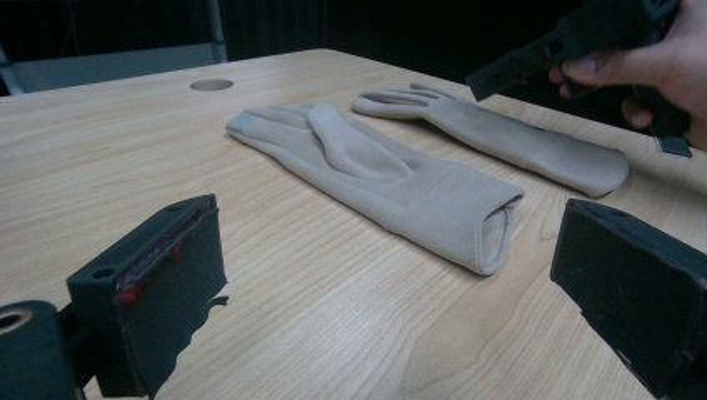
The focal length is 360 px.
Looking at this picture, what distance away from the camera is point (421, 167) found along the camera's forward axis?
27.6 centimetres

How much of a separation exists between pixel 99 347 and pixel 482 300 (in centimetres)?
15.3

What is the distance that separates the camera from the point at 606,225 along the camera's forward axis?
3.11 inches

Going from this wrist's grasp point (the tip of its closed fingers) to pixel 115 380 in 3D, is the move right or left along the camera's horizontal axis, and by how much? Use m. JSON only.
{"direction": "left", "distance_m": 0.051}

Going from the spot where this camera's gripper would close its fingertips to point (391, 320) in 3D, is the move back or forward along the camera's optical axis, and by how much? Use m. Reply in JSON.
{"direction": "forward", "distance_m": 0.046}

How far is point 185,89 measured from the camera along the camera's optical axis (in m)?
0.417

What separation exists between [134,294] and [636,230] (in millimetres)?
99

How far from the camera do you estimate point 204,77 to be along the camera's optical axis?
1.500 ft

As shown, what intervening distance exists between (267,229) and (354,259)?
2.16 inches

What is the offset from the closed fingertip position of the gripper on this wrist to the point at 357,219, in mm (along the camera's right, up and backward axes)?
(-7, -4, -108)

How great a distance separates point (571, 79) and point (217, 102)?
32.5cm

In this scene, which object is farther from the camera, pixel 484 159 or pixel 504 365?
pixel 484 159

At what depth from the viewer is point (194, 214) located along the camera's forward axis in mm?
83

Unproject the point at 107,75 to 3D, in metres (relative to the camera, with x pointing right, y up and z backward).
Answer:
(-0.765, 0.387, -1.115)

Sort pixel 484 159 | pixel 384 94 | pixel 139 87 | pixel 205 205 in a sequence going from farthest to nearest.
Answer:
1. pixel 139 87
2. pixel 384 94
3. pixel 484 159
4. pixel 205 205

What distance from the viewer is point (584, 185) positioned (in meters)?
0.255

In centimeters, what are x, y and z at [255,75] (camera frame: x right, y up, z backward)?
(-12.7, 16.2, -47.1)

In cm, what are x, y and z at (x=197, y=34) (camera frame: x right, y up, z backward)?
(-48.3, 51.4, -111.2)

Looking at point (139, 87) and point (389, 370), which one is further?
point (139, 87)

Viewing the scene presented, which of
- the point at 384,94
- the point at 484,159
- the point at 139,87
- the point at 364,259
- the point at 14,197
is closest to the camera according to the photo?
the point at 364,259

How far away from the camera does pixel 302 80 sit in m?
0.458

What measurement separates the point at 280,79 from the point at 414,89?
173 millimetres

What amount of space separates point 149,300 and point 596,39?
0.278 meters

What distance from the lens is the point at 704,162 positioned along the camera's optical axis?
30.3 cm

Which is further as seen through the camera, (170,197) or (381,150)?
(381,150)

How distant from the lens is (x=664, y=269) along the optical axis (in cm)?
6.6

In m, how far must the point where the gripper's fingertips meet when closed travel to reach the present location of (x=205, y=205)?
0.053
